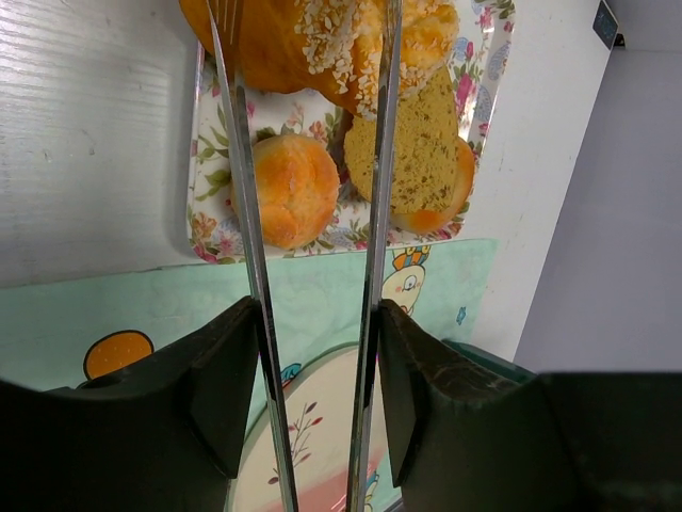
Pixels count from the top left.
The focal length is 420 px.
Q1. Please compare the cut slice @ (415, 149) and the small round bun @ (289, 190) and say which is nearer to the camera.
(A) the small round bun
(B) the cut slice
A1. A

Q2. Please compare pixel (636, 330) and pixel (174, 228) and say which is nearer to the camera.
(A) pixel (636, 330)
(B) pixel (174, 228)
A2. B

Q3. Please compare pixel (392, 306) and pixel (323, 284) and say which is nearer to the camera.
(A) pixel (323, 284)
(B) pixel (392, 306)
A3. B

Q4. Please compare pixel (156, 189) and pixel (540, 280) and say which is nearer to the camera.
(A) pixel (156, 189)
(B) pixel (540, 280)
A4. A

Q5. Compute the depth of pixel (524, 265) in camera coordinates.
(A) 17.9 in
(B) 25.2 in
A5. B

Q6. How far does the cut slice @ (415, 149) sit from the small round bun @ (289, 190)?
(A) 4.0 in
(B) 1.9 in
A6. A

